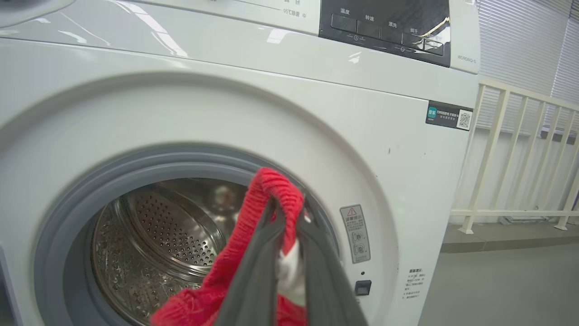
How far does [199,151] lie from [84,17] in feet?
0.402

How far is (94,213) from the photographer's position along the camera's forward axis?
204mm

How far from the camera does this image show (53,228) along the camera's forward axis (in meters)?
0.204

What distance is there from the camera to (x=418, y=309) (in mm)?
274

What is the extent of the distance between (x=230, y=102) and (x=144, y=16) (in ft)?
0.268

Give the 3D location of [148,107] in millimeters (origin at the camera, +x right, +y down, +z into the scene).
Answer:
(-119, -55, 181)

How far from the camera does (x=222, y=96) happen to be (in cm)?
18.1

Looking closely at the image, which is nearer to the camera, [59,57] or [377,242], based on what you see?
[59,57]

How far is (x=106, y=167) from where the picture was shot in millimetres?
196

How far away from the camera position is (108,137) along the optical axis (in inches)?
7.34

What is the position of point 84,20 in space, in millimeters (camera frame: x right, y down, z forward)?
(-146, -109, 147)

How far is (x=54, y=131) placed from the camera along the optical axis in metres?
0.178

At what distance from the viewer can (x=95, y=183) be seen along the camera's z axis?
0.650 feet

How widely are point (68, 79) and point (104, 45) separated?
0.127ft

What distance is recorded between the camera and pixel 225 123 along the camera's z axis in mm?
190

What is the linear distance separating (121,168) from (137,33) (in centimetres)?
11.4

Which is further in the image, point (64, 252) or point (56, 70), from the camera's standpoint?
point (64, 252)

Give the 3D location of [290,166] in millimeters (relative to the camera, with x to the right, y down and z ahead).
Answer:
(0, -6, 207)

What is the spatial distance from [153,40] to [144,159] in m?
0.097

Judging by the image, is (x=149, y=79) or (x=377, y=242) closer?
(x=149, y=79)

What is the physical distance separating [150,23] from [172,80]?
4.0 centimetres
